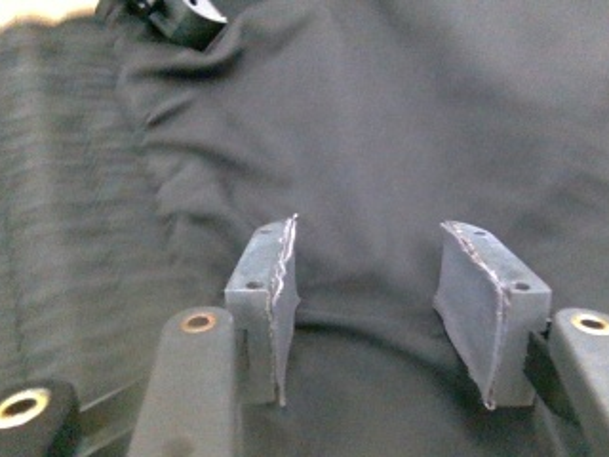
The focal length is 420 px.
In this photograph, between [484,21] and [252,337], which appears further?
[484,21]

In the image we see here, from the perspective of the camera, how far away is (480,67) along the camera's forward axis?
0.177 meters

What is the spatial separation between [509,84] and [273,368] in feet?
0.524

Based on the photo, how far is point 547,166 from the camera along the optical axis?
15.7cm

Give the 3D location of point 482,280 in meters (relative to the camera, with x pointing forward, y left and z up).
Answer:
(0.078, -0.035, -0.010)

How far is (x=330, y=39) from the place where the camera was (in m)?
0.204

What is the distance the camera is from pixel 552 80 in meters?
0.167

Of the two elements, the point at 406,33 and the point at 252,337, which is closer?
the point at 252,337

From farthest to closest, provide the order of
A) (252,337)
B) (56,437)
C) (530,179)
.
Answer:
(530,179)
(252,337)
(56,437)

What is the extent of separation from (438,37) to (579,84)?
64mm

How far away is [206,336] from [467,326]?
5.4 cm

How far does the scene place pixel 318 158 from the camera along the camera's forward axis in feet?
0.593

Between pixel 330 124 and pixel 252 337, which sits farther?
pixel 330 124

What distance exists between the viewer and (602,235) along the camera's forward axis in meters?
0.146

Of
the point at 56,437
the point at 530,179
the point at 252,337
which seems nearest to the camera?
the point at 56,437

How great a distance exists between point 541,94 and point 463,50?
0.131 ft

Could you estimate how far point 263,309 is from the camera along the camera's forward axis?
0.237ft

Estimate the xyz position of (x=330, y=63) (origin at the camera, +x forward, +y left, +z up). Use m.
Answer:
(0.198, -0.013, 0.079)

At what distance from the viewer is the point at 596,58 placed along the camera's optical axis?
0.540 ft

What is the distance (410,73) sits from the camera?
0.190m

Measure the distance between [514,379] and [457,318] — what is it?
0.019m

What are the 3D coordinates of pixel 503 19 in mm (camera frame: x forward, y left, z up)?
(181, -90, 95)
